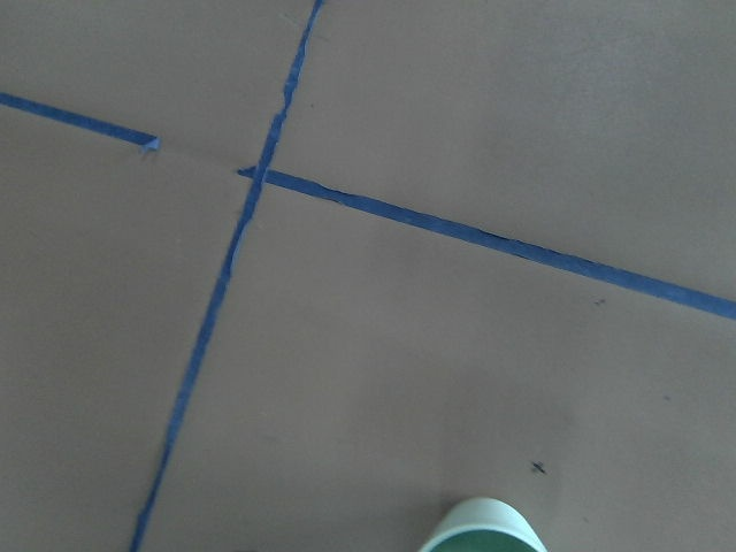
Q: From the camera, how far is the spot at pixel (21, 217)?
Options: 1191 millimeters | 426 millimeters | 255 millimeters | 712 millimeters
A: 426 millimeters
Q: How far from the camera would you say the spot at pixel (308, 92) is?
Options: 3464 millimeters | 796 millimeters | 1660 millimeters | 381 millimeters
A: 381 millimeters
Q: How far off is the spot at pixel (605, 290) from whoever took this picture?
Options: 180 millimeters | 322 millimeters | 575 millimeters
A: 322 millimeters
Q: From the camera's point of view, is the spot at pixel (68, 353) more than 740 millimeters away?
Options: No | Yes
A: No
